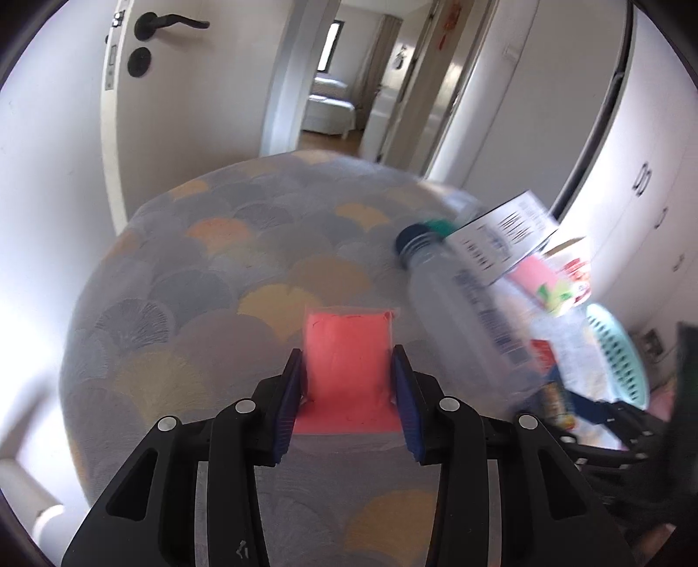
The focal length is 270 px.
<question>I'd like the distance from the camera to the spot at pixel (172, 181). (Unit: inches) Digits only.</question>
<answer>17.9</answer>
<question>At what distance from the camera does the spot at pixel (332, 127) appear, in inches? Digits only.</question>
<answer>125.4</answer>
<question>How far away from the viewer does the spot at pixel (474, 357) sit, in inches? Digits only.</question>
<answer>5.3</answer>
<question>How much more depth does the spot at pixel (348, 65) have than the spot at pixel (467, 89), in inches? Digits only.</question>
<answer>109.8</answer>
